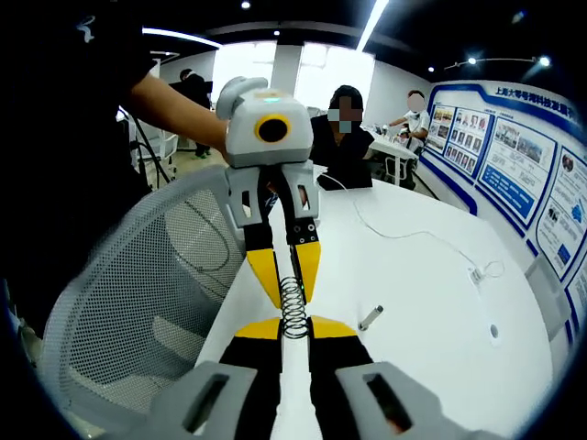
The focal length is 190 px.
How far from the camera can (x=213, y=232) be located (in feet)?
1.036

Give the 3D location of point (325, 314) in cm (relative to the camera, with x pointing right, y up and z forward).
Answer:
(4.3, -13.4, 27.3)

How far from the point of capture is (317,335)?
3.38 inches

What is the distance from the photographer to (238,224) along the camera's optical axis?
0.152 metres

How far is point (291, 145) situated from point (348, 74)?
15.449 ft

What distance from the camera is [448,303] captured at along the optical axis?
0.975 feet

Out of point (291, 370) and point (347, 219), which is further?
point (347, 219)

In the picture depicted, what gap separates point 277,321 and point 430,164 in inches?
173.63

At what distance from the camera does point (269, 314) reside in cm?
26.1

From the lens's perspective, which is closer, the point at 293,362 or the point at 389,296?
the point at 293,362

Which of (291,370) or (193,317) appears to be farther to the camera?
(193,317)

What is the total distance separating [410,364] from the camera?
0.203m

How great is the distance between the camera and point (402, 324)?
10.36 inches

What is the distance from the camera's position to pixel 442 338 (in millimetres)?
233

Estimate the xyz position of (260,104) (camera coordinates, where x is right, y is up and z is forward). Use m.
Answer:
(-0.027, 0.091, 0.121)

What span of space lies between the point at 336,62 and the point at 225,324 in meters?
4.919

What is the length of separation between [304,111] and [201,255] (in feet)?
0.891

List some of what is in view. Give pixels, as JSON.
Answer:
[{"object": "white mesh chair", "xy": [138, 294]}]
